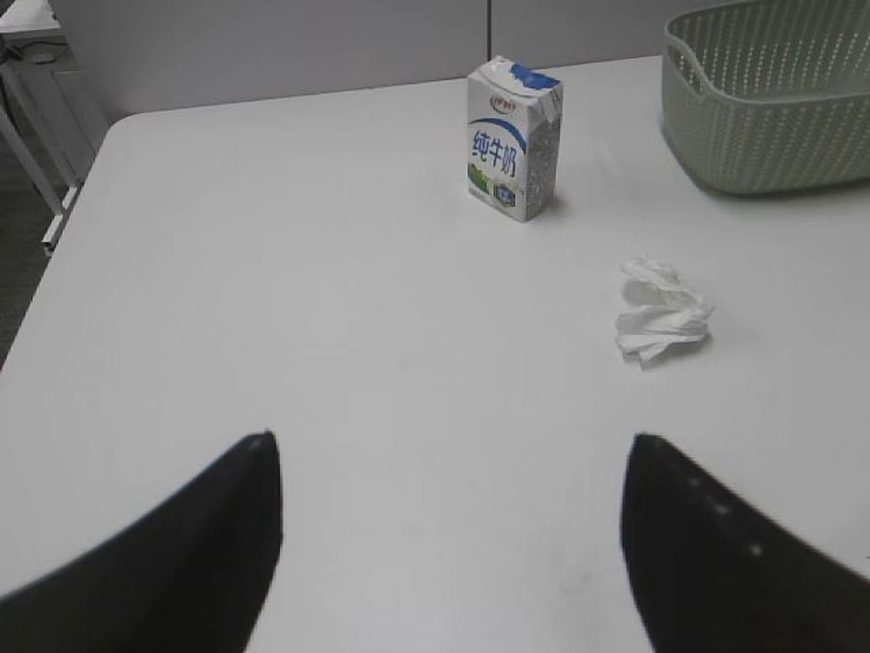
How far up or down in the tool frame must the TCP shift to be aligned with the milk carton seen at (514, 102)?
Up 0.038 meters
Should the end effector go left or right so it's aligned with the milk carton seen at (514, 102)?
Right
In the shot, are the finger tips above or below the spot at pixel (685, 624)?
Above
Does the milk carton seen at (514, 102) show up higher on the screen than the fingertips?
Yes
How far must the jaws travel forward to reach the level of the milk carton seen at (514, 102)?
About 0.368 meters
